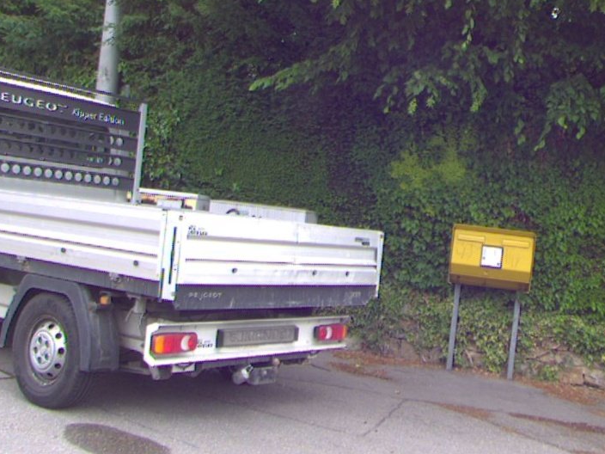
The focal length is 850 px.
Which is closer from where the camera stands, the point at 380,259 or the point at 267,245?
the point at 267,245

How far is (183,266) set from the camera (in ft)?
16.3

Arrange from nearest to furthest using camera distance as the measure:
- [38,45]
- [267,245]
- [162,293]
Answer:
[162,293], [267,245], [38,45]

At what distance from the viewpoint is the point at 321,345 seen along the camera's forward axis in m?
6.46

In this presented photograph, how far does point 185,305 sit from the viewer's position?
5081mm

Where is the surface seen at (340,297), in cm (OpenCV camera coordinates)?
(30, 50, 622)

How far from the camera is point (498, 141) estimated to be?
881cm

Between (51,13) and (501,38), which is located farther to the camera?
(51,13)

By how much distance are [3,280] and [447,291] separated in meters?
4.44

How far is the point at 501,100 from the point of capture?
27.6 ft

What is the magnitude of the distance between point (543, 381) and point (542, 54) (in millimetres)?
3297

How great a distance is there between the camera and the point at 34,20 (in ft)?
35.6

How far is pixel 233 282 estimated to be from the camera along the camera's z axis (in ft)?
17.2

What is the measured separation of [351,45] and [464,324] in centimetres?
312

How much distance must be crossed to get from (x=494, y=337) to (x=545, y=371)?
0.64 m

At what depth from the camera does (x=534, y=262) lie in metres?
8.53

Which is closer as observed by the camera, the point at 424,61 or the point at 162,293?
the point at 162,293

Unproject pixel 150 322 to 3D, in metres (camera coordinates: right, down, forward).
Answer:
(-0.94, 0.58, 5.53)

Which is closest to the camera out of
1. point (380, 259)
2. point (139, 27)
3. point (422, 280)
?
point (380, 259)

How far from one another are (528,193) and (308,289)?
3.68 metres

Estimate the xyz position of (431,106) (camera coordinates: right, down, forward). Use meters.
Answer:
(1.16, -1.03, 7.47)

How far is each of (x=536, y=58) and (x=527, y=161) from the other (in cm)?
126

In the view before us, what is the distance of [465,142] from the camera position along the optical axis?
348 inches
